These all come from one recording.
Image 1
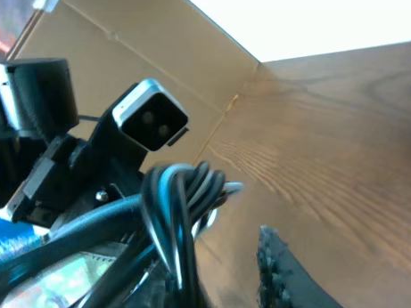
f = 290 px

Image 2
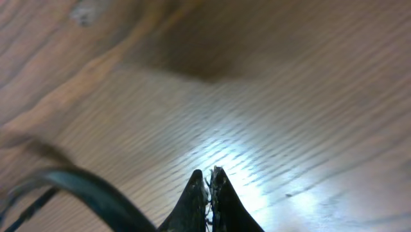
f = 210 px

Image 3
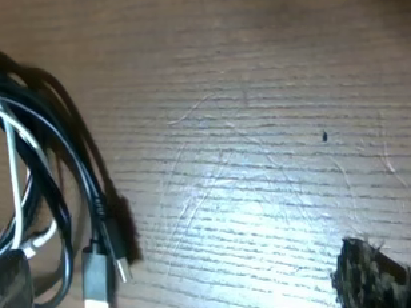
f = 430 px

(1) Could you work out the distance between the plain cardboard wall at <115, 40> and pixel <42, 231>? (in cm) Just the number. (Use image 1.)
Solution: 76.3
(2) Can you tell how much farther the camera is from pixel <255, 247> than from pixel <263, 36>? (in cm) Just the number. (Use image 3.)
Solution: 2.7
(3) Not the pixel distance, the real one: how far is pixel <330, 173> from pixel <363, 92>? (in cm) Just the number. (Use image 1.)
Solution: 16.9
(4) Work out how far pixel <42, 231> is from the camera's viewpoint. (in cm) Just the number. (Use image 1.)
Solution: 19.8
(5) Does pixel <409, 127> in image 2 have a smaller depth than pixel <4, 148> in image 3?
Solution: Yep.
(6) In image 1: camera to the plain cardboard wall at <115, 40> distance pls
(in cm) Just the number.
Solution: 84.3
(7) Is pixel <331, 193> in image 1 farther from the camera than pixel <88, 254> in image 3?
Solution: Yep.
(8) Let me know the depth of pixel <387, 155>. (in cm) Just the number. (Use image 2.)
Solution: 16.0
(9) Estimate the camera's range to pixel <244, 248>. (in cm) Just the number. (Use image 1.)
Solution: 56.5
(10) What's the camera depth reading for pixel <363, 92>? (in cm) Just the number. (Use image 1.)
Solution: 51.5
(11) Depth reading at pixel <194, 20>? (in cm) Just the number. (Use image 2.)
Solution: 14.6
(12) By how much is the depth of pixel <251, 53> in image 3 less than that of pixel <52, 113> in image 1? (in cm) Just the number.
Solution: 6.8
